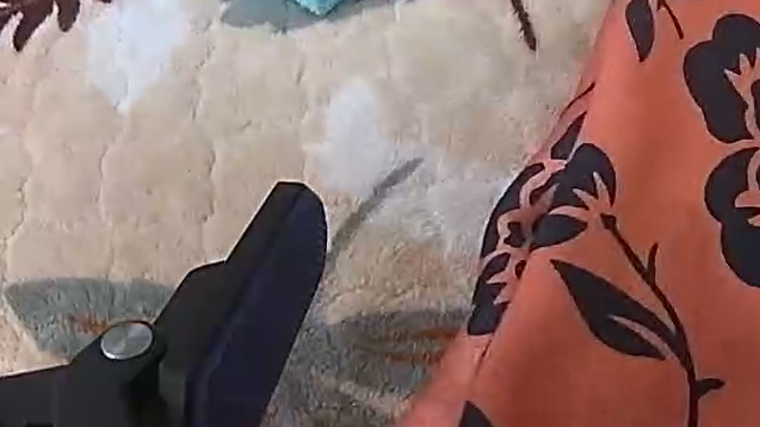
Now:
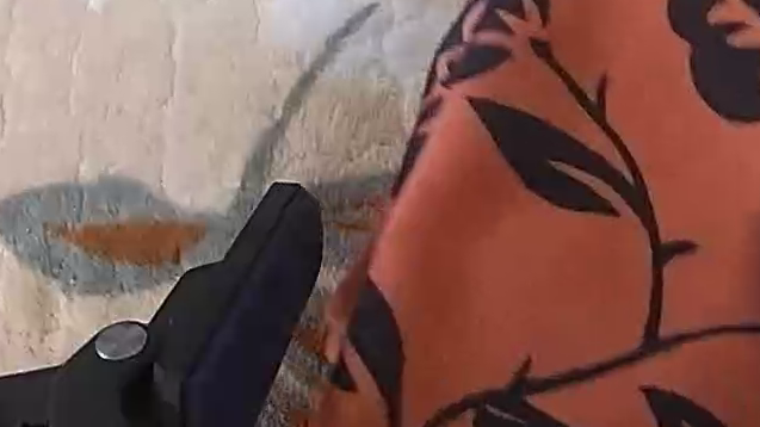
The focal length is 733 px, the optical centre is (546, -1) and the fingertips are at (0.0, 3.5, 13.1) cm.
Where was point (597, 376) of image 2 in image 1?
out of view
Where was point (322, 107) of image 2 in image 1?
[369, 248]
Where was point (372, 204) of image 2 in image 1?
[415, 338]
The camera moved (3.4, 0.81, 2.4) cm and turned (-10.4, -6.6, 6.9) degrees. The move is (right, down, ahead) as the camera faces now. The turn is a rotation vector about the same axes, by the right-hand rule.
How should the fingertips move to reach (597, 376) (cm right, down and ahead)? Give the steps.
Match in image 1: out of view, so can't triangulate
Depth by eye ≈ 9.7 cm
Right of the camera ≈ 0.7 cm
Down from the camera ≈ 5.5 cm
From the fingertips = (right, down, depth) - fingertips = (0.7, 5.5, 9.7) - (0.0, 3.5, 13.1) = (0.7, 2.0, -3.4) cm
If I closed now, would that point be between the fingertips? maybe
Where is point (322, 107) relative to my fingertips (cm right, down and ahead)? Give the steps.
Match in image 1: (369, 248)
Lens distortion: noticeable, but triangulation still works here
With the camera's turn undone = (369, 248) rotated by (10.4, 6.6, -6.9) degrees = (483, 117)
Shift in x = 483 - 322 = 161 px
Pixels from centre = 483 - 546 = -63 px
Depth = (focal length · move right - pixels from centre · move ahead) / shift = (733 · 3.4 - (-63) · 2.4) / 161 = (2492.2 - (-151.2)) / 161 = 2643.4 / 161 = 16.4 cm
Right of the camera ≈ -5.2 cm
Down from the camera ≈ 2.5 cm
From the fingertips = (right, down, depth) - fingertips = (-5.2, 2.5, 16.4) - (0.0, 3.5, 13.1) = (-5.2, -1.0, 3.3) cm
If I closed now, would that point be between the fingertips? no
